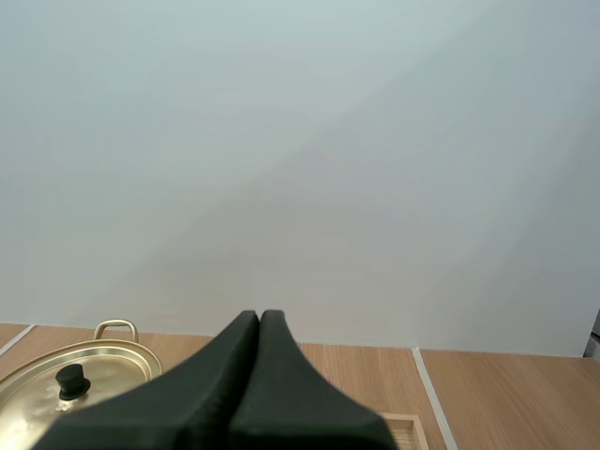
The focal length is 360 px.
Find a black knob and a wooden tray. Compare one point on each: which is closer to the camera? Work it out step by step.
Black knob: at (73, 384), depth ≈ 34.9 cm
Wooden tray: at (405, 426), depth ≈ 40.6 cm
Comparison: 34.9 < 40.6
Answer: black knob
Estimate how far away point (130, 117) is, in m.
0.458
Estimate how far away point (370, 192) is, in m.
0.476
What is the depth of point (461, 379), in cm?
49.7
